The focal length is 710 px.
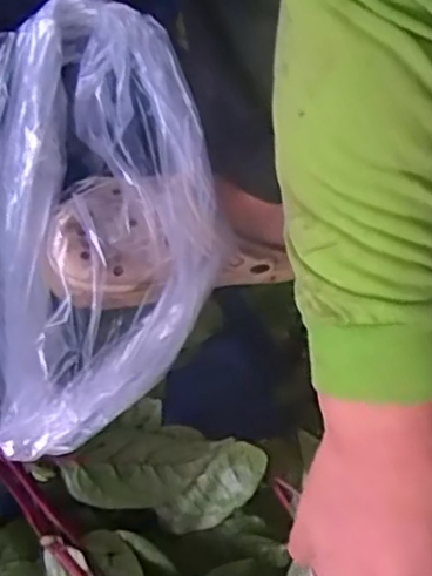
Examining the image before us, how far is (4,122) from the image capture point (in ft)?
1.93

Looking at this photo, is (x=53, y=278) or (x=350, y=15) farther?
(x=53, y=278)

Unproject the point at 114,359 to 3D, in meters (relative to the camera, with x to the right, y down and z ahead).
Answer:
(-0.070, 0.049, 0.489)

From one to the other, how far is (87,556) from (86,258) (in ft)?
0.68

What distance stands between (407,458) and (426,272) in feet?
0.30

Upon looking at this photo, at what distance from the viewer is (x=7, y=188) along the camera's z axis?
22.41 inches

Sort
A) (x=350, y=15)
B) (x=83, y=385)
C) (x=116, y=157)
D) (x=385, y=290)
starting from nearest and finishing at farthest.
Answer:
(x=350, y=15) → (x=385, y=290) → (x=83, y=385) → (x=116, y=157)

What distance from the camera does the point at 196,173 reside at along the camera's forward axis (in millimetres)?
505

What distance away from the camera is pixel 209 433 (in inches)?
22.01

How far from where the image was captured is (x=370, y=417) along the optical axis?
34.7cm

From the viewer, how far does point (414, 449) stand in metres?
0.35

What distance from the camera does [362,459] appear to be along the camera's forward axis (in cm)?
35.3

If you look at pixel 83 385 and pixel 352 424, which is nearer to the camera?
pixel 352 424

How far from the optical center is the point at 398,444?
34.8 centimetres

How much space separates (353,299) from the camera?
329 mm

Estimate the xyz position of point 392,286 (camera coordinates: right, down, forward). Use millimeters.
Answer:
(78, -1, 322)

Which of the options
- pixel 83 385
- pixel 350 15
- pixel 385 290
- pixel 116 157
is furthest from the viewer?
pixel 116 157

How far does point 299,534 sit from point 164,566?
0.430 feet

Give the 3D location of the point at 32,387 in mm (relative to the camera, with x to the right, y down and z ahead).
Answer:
(-120, 65, 463)

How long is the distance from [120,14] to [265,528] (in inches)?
17.31

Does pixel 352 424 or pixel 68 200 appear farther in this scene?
pixel 68 200

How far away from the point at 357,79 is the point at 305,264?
89 millimetres
